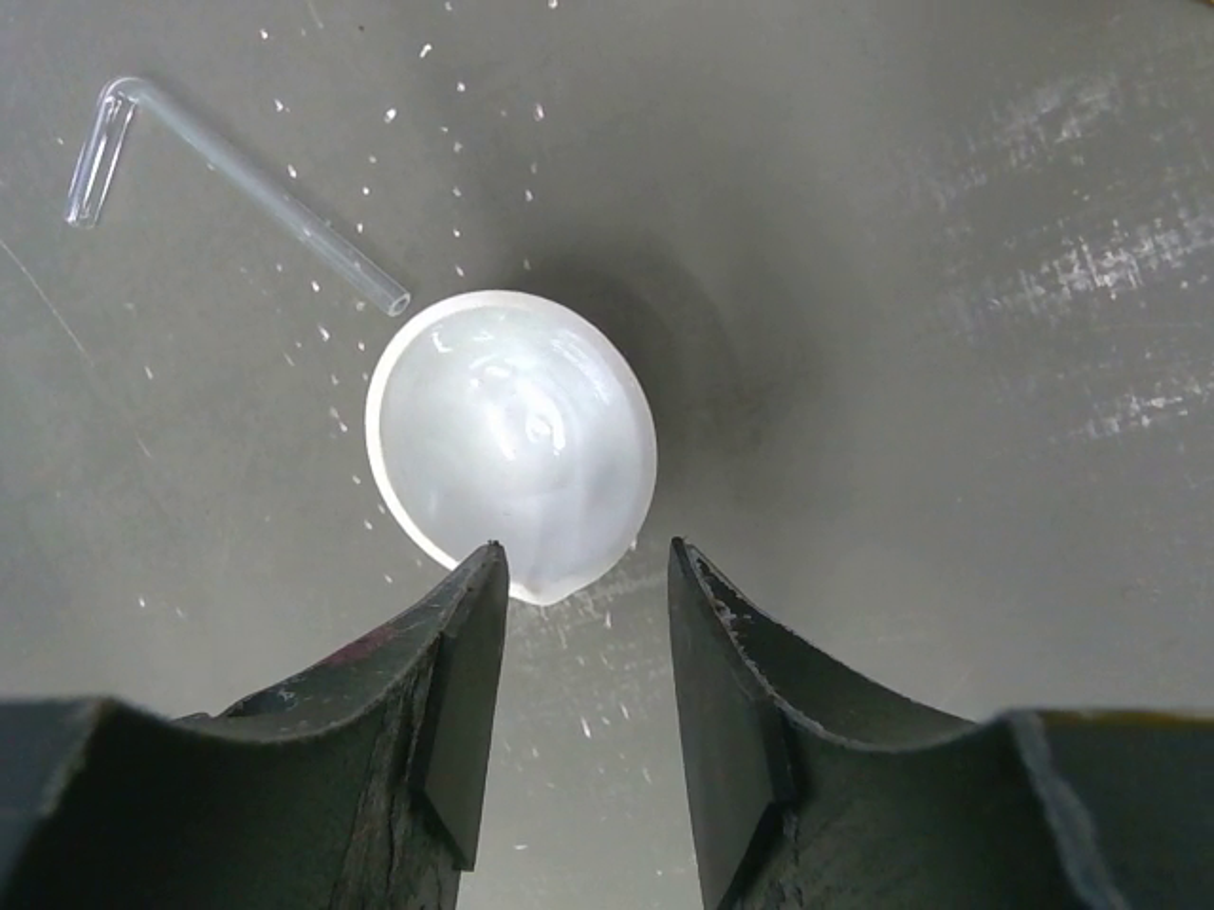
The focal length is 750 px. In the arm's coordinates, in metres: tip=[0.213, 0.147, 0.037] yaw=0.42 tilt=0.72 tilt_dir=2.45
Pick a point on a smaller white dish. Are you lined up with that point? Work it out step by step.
Smaller white dish: at (513, 435)
Spot straight below the gripper: (600, 551)
Gap right in the image ≈ -0.023 m
Gap up in the image ≈ 0.022 m
Image right, in the arm's axes = (cos(yaw), sin(yaw)) = (cos(0.42), sin(0.42)) = (0.913, 0.408)
Image up, in the arm's axes = (-sin(yaw), cos(yaw)) = (-0.408, 0.913)
Move = gap right * image right + gap up * image up = -0.023 * (0.913, 0.408) + 0.022 * (-0.408, 0.913) = (-0.030, 0.011) m
Goal = tip + move = (0.213, 0.147) + (-0.030, 0.011) = (0.183, 0.158) m
Length of the move = sqrt((-0.030)^2 + 0.011^2) = 0.032 m
Lined up (within 0.02 m)? 0.032 >= 0.02, so no
